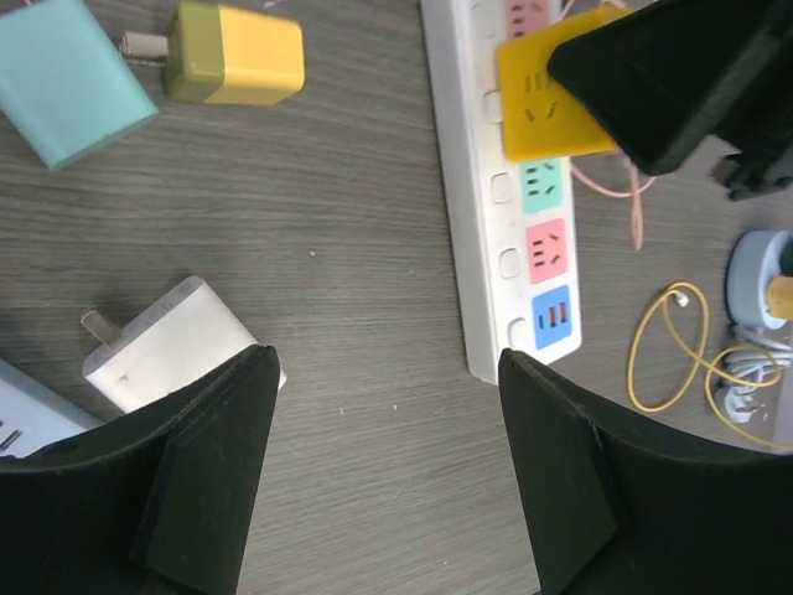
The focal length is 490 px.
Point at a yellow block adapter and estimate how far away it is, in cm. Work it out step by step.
Pixel: (224, 55)
Edges: (122, 42), (304, 65)
Apparent span = √((304 − 122)² + (65 − 42)²) = 183 px
Physical span ≈ 6.3 cm
Distance = focal length × physical span / apparent span = 490 × 6.3 / 183 = 16.9 cm
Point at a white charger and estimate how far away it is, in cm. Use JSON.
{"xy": [186, 334], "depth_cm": 18.5}
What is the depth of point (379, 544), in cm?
28.9
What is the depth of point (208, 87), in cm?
17.5
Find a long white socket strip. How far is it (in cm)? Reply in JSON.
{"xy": [522, 309], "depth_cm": 28.3}
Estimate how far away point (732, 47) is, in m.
0.150
